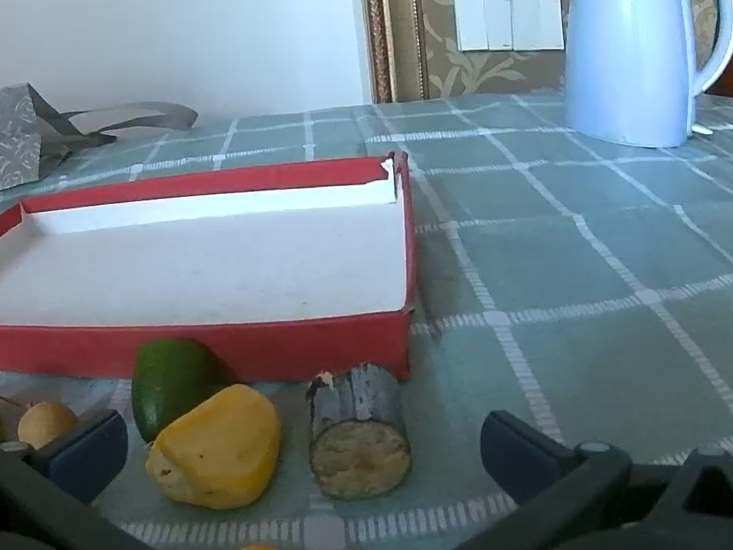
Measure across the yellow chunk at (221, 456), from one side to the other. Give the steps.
Actual span ≈ 3.8 cm
Opposite edges: (191, 410), (251, 502)
Span in the image = √((251 - 191)² + (502 - 410)²) = 110 px
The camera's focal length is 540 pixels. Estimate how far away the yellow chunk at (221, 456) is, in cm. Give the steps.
Depth = focal length · actual span / span in the image = 540 · 3.8 / 110 = 18.7 cm
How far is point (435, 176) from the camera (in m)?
0.419
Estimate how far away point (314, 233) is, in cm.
34.3
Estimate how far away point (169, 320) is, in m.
0.282
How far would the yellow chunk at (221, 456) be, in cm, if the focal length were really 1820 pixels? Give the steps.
Depth = focal length · actual span / span in the image = 1820 · 3.8 / 110 = 62.9 cm
